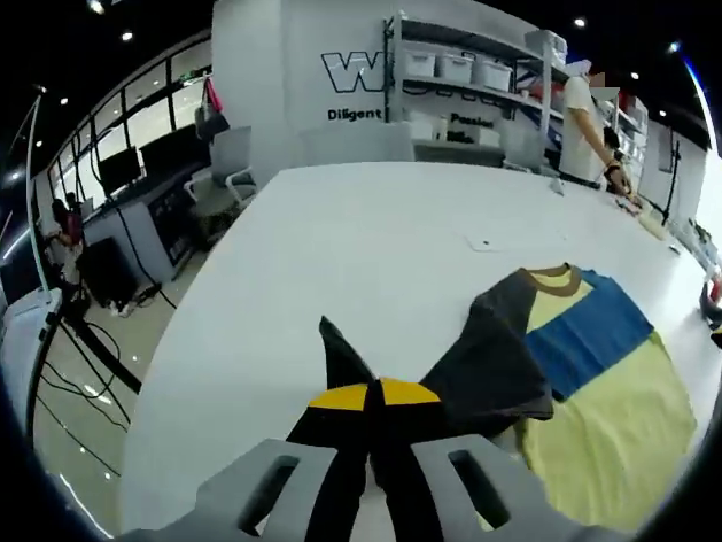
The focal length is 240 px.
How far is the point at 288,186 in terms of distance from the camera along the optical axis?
0.65m

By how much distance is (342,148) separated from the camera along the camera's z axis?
88.6cm

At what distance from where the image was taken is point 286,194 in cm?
59.6

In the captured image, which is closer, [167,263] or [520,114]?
[167,263]

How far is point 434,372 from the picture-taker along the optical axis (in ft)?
0.65

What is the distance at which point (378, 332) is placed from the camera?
9.55 inches

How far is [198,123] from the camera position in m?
1.52

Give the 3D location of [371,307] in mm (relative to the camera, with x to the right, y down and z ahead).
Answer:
(12, 41, 272)

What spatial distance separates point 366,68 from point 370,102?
15.32 inches

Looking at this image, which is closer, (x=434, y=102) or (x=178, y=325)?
(x=178, y=325)

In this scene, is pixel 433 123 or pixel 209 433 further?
pixel 433 123

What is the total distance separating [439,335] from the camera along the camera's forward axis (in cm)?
23.4

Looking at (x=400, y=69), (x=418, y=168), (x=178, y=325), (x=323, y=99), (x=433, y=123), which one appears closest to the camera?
(x=178, y=325)

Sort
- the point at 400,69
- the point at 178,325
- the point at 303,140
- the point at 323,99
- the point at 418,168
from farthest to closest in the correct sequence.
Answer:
the point at 323,99 > the point at 400,69 > the point at 303,140 > the point at 418,168 > the point at 178,325

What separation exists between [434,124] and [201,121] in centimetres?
205.3

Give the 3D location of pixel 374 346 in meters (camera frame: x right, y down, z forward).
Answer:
(0.013, 0.073, 0.230)

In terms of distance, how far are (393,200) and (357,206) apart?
8.3 cm

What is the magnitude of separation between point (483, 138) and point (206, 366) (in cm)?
241.1

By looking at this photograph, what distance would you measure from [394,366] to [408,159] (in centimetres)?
93.2

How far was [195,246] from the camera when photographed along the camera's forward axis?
181.0 centimetres

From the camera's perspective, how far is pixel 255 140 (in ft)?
6.10

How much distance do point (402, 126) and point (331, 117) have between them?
5.080 feet

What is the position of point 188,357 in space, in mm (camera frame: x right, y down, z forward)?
(-196, 98, 212)
